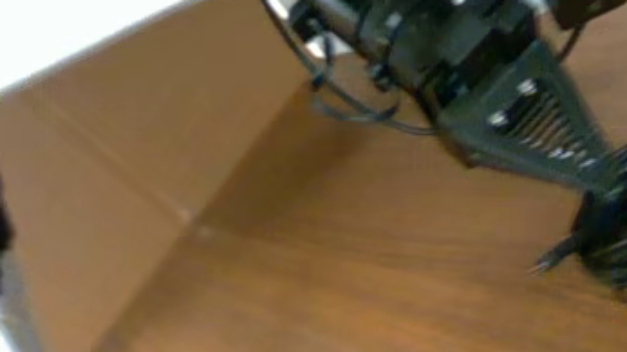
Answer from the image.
Question: What is the distance between the camera and pixel (331, 18), in inches? No need to be exact.
Answer: 13

Question: Roughly how far is pixel (239, 212) from pixel (192, 92) in the actual scene, in inches? No need to be exact.
Answer: 10

Question: How far apart, point to point, are pixel (331, 18) and pixel (161, 230), in inches? No need to be exact.
Answer: 30

Question: What distance is pixel (239, 212) from the camera at, in inches? No need to be exact.
Answer: 38

